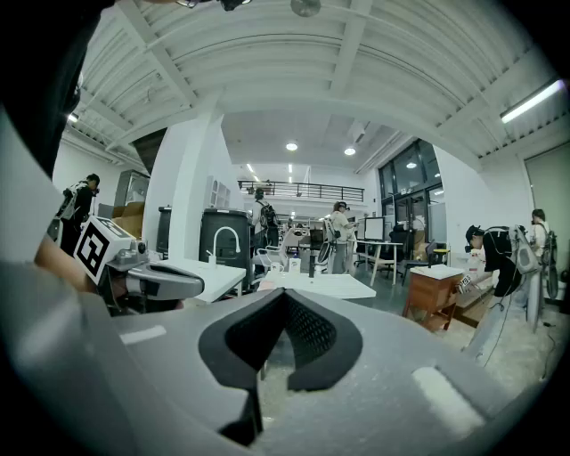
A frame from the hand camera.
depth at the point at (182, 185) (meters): 1.11
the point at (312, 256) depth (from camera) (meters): 1.03
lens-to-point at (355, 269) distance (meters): 3.16
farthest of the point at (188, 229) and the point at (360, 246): point at (360, 246)
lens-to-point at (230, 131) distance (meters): 5.15
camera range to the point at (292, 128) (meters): 5.06
